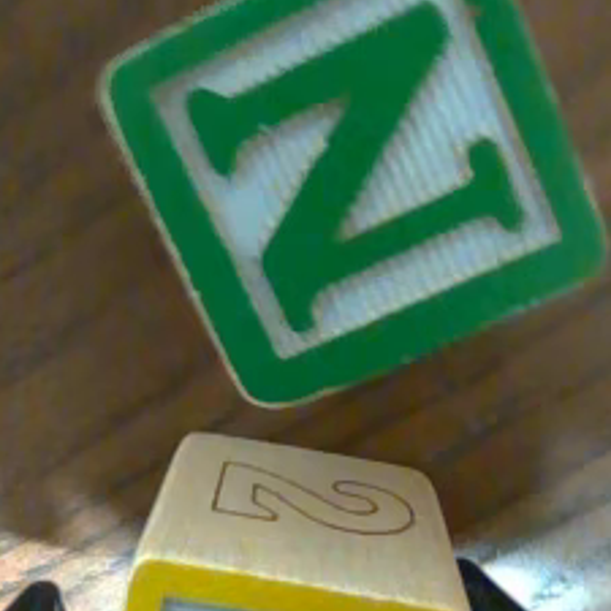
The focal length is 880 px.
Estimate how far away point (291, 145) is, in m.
0.065
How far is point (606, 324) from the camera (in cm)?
9.6
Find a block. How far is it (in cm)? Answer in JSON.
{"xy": [335, 123], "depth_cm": 6.3}
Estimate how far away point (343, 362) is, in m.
0.068
